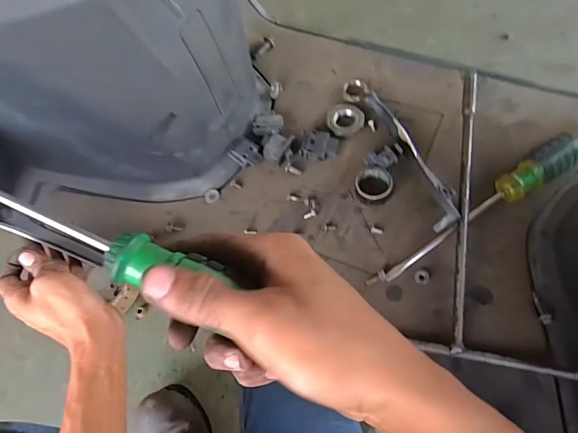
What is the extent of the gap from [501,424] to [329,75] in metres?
0.447

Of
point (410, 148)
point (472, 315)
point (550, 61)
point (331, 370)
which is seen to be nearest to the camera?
point (331, 370)

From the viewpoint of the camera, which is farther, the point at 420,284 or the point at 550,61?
the point at 550,61

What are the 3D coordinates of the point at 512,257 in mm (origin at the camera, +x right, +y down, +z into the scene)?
(223, 41, 395)

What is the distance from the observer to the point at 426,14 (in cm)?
117.8

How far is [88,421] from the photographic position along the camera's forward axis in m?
0.323

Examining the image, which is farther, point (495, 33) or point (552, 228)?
point (495, 33)

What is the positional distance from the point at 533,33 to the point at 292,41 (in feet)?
2.996

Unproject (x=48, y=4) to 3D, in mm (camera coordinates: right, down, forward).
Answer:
(-149, -132, 245)

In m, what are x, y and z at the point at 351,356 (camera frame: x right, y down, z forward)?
(0.028, 0.062, 0.175)

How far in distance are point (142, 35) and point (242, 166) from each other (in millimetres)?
191

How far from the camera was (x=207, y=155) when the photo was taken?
1.469 feet

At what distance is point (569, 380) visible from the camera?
34.1 centimetres

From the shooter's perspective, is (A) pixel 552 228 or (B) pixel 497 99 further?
(B) pixel 497 99

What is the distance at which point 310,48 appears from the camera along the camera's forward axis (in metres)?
0.553

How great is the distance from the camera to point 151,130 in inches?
14.50

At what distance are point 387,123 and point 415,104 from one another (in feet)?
0.163

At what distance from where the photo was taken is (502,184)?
16.11 inches

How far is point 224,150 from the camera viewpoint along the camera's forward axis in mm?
468

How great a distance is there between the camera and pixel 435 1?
3.934 feet

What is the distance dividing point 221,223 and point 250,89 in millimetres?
169

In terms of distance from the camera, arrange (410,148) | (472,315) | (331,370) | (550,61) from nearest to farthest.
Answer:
(331,370)
(472,315)
(410,148)
(550,61)

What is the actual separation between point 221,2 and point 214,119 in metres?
0.113
